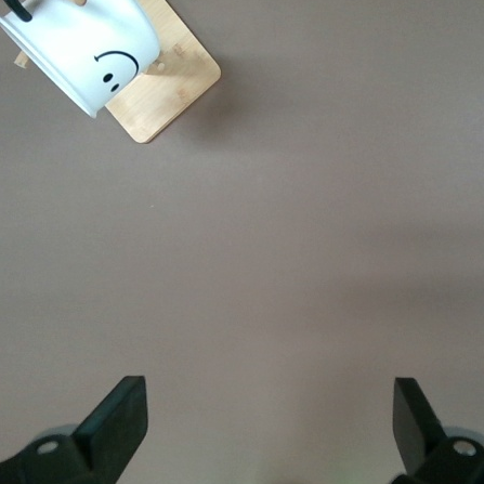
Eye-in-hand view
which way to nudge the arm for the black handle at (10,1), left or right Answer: Left, as far as I can tell.
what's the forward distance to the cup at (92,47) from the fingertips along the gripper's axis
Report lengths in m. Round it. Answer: About 0.17 m along the axis.
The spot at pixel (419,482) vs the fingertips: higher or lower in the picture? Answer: The spot at pixel (419,482) is lower in the picture.
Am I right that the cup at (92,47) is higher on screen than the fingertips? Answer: Yes.
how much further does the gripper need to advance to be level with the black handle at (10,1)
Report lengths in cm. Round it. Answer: 14 cm along the approach axis.
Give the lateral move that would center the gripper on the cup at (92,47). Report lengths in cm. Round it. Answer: Approximately 15 cm to the left.
